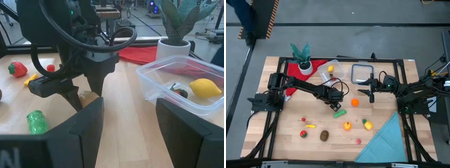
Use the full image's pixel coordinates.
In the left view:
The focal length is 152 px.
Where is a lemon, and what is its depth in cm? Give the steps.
Location: (204, 87)
Edge pixels: (205, 78), (205, 98)
Size in the image = 98 − 78 = 20 px
True size ≈ 4.4 cm
Distance from the camera = focal length × true size ÷ size in the image = 152 × 4.4 ÷ 20 = 33.4 cm
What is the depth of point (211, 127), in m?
0.065
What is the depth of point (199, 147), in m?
0.061
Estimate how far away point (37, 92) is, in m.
0.232
